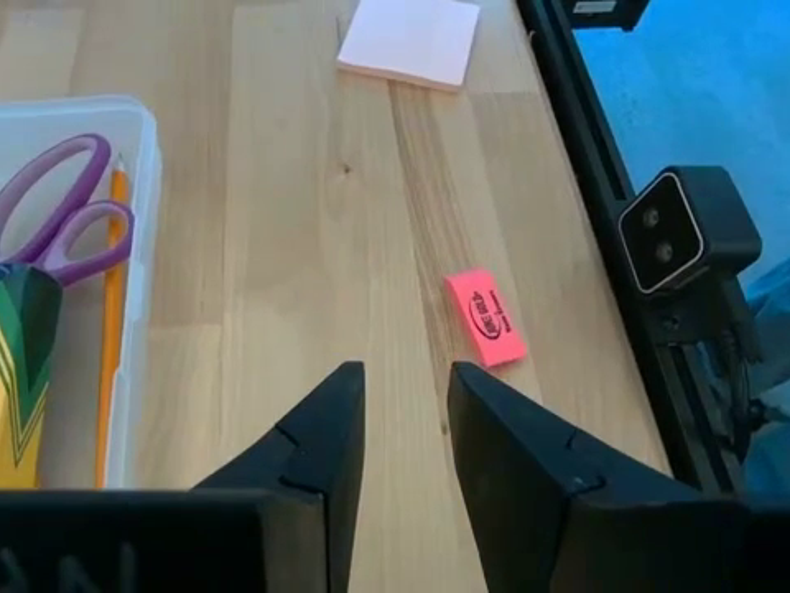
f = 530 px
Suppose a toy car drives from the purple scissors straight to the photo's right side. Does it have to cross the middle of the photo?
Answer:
yes
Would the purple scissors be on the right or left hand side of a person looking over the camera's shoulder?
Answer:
left
